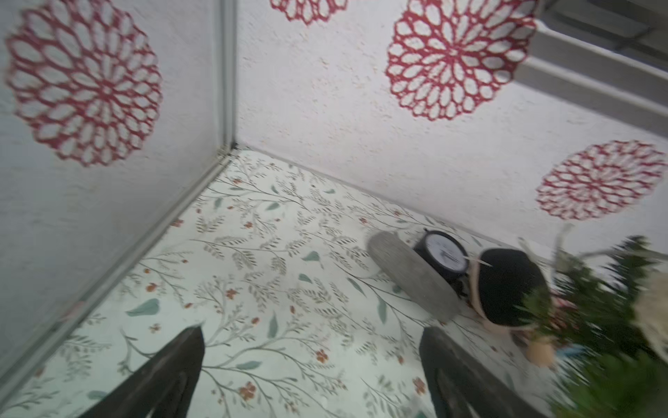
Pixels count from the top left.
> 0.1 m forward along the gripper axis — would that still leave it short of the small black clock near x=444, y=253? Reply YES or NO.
YES
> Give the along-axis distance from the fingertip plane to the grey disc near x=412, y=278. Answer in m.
0.210
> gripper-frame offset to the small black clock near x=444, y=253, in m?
right 0.221 / down 0.164 / forward 0.266
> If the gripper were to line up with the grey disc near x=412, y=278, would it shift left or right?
right
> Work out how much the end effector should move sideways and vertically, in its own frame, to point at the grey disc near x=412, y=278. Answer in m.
right 0.145 / down 0.165
